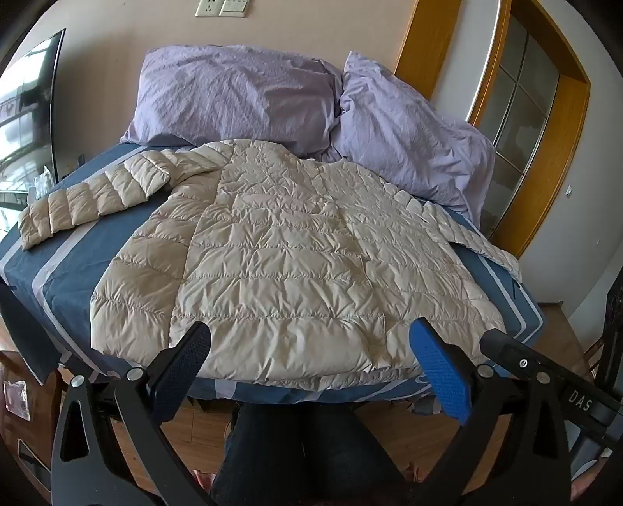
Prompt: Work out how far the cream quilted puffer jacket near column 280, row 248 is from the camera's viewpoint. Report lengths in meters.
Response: 0.270 m.

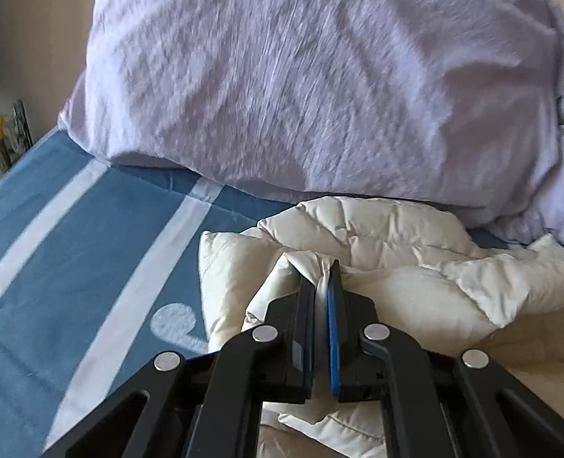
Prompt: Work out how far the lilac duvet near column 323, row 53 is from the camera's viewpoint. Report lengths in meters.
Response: 0.230 m.

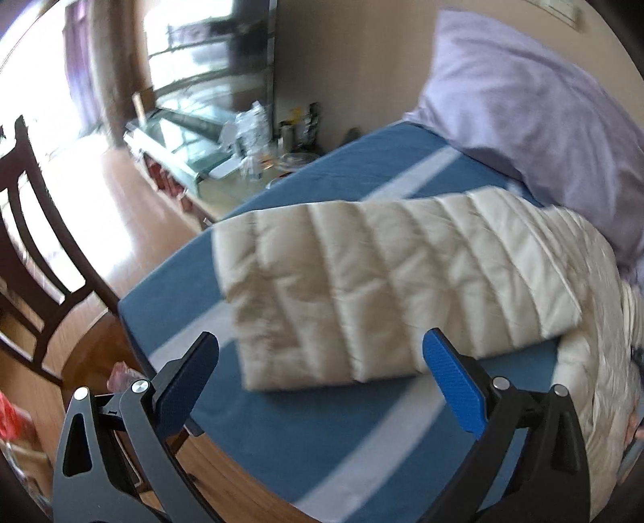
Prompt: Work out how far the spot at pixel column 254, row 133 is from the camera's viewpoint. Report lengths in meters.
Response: 0.673 m.

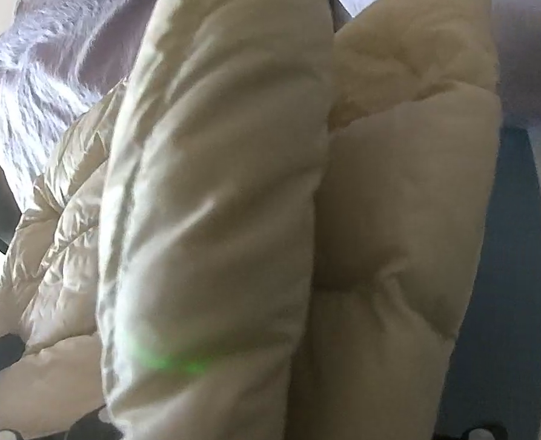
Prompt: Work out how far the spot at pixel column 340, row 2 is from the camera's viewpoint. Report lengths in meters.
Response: 0.230 m.

